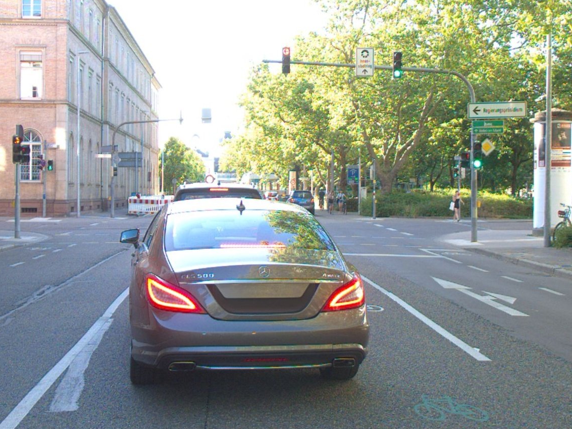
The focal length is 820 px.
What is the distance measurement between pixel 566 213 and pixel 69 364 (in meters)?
19.6

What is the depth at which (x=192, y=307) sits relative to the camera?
18.6 ft

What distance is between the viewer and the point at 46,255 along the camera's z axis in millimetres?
19734

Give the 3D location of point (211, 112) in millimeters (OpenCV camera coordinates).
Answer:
(-4408, -5731, 47674)

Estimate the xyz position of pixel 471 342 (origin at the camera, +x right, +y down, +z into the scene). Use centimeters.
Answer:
(193, 127, 866)

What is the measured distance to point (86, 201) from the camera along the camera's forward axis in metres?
49.1

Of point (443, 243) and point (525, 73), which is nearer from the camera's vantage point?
point (443, 243)

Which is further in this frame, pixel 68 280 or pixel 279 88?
pixel 279 88

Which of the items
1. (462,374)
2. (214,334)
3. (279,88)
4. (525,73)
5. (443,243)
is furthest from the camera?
(279,88)

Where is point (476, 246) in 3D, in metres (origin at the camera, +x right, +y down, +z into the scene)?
(5.47, 0.87, 23.79)

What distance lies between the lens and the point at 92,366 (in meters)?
7.14

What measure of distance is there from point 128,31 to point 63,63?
2081 cm

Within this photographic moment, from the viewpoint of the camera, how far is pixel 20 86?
43.4 meters

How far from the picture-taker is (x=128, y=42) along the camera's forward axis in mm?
66727

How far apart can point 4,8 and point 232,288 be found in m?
41.9

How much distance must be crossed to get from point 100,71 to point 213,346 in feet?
170

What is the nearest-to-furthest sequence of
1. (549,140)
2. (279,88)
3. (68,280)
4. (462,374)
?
(462,374) < (68,280) < (549,140) < (279,88)

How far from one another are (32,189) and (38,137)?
275 centimetres

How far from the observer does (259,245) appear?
610 cm

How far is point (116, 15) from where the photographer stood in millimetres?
57348

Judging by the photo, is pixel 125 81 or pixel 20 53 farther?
pixel 125 81

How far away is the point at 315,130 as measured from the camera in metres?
69.5

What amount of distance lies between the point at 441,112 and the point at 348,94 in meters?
12.7
